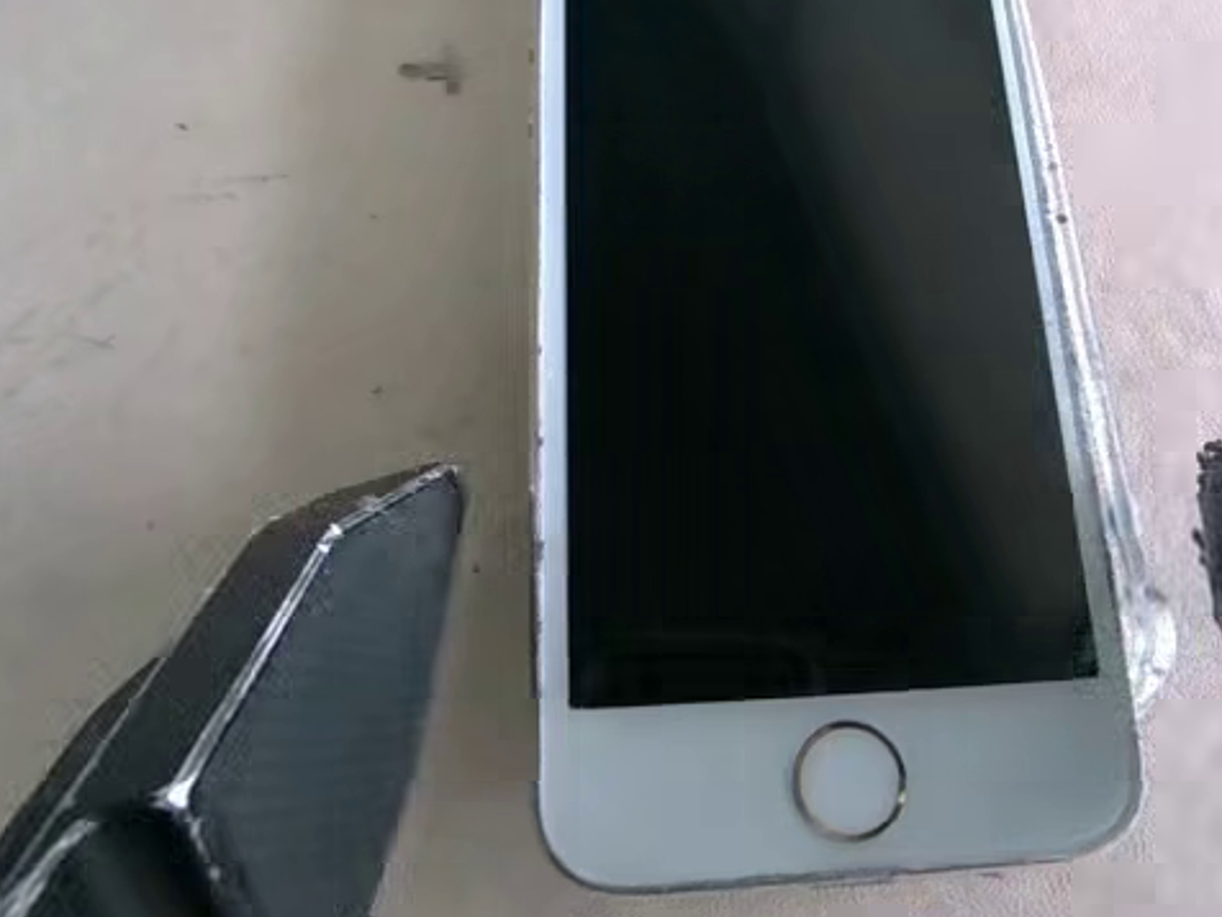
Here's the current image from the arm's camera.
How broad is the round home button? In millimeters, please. I'd say 10mm.
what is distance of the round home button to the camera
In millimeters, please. About 92mm from the camera.
